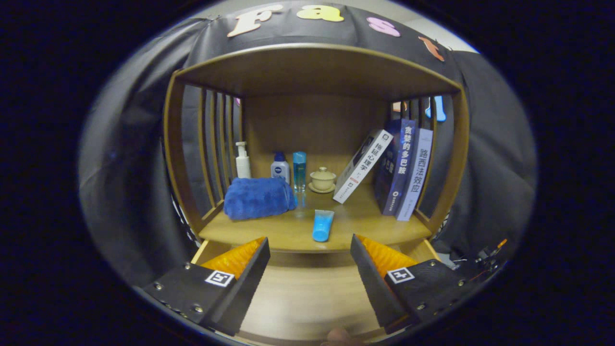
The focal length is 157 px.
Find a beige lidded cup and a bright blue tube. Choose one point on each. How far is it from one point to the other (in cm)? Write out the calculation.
Beige lidded cup: at (322, 180), depth: about 47.1 cm
Bright blue tube: at (323, 225), depth: about 29.1 cm
Offset across the image: about 9.8 cm
Depth offset = 47.1 - 29.1 = 18.0 cm
Distance = sqrt(offset across the image^2 + depth offset^2) = sqrt(9.8^2 + 18.0^2) = 20.5 cm
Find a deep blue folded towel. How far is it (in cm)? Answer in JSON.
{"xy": [259, 198], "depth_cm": 34.6}
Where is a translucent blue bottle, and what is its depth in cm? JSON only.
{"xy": [299, 170], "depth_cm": 48.8}
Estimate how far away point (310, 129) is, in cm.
51.9
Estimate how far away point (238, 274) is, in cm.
7.5
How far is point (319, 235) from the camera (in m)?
0.275
